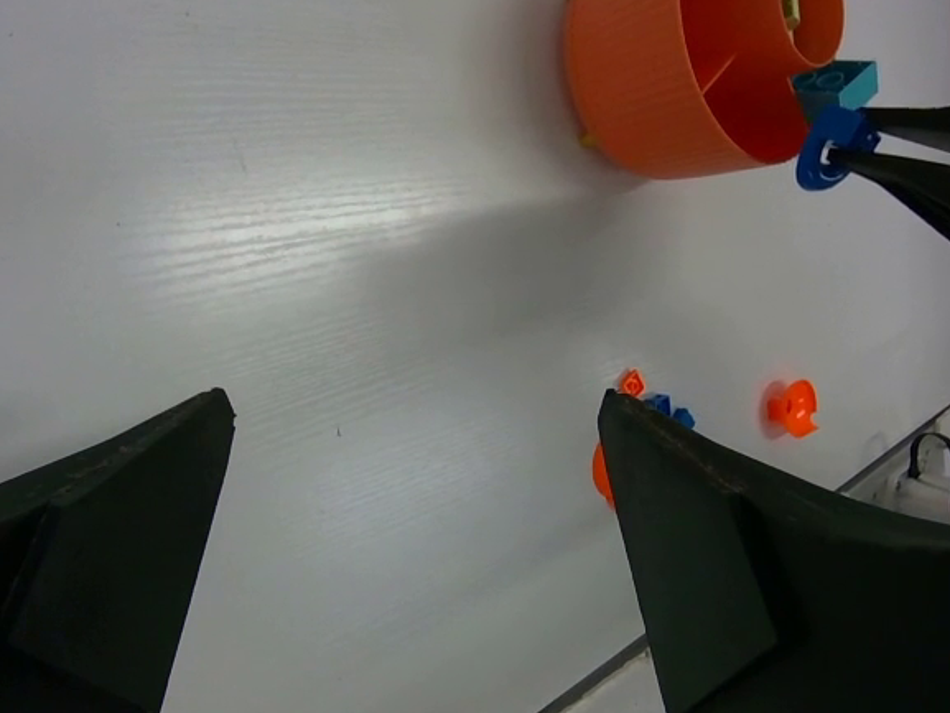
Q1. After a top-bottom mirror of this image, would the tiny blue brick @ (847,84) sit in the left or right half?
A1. Right.

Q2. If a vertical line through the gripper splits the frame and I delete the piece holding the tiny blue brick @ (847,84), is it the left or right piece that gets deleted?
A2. Right.

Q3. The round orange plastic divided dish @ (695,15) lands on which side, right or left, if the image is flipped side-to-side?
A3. Left.

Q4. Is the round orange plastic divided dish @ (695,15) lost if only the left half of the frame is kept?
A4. Yes.

